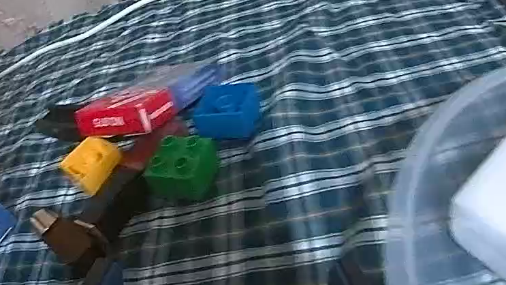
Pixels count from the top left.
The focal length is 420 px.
If the green brick located at 181,168 were slid straight toward the yellow brick located at 94,159, would it move left or right across the image? Answer: left
If the yellow brick located at 94,159 were exchanged with the blue brick located at 226,113, would the yellow brick located at 94,159 have to travel leftward in the camera's view? Answer: no
Suppose the image is a map with north at the top. Is the blue brick located at 226,113 north of the green brick located at 181,168? Answer: yes
